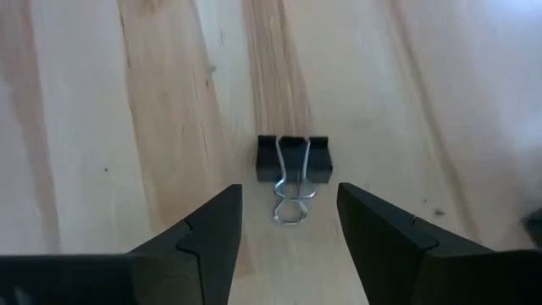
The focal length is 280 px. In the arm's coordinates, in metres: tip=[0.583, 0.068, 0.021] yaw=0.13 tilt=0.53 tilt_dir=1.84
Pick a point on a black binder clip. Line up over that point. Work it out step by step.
Black binder clip: at (294, 158)
Going straight down, the gripper lands at: (295, 198)
Error right in the image: about -0.001 m
Error up in the image: about 0.018 m
Image right, in the arm's axes = (cos(yaw), sin(yaw)) = (cos(0.13), sin(0.13)) = (0.992, 0.130)
Image up, in the arm's axes = (-sin(yaw), cos(yaw)) = (-0.130, 0.992)
Move = error right * image right + error up * image up = -0.001 * (0.992, 0.130) + 0.018 * (-0.130, 0.992) = (-0.003, 0.018) m
New position = tip + move = (0.583, 0.068) + (-0.003, 0.018) = (0.580, 0.086) m
Length of the move = sqrt((-0.003)^2 + 0.018^2) = 0.018 m
Lined up before the move (within 0.02 m)? 0.018 < 0.02, so yes
